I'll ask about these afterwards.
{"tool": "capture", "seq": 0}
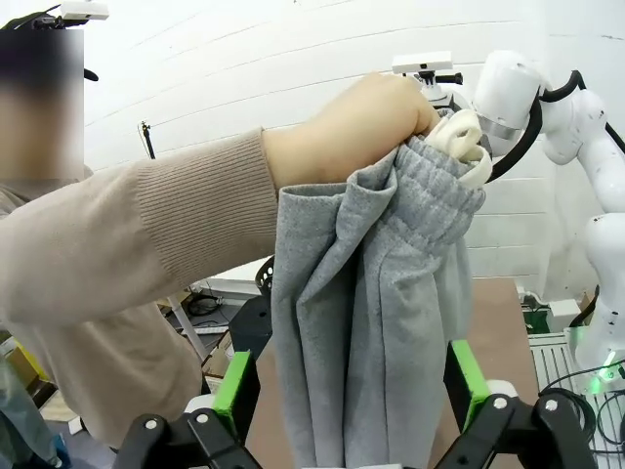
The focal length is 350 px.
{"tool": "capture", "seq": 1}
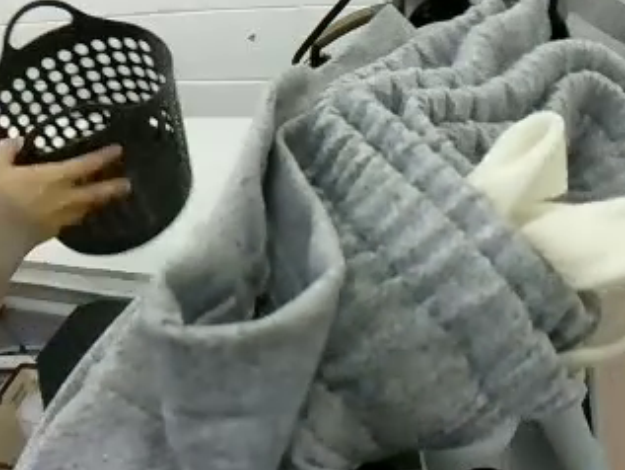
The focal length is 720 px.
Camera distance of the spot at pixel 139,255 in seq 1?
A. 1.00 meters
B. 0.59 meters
A

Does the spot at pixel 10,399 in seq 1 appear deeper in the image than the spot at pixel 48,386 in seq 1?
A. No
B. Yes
B

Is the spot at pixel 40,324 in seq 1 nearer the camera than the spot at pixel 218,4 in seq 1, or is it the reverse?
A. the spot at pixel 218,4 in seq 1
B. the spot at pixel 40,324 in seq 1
A

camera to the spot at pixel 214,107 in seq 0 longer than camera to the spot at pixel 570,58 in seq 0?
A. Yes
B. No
A

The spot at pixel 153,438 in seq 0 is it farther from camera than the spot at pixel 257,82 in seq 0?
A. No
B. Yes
A

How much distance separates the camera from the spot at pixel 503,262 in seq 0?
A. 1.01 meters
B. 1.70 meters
B

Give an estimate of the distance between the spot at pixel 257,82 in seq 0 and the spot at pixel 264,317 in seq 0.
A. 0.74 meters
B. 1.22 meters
B

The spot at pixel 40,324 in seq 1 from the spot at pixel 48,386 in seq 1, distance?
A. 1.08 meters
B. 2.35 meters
A

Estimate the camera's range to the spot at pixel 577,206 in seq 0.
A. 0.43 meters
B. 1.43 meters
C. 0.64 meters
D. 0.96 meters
B

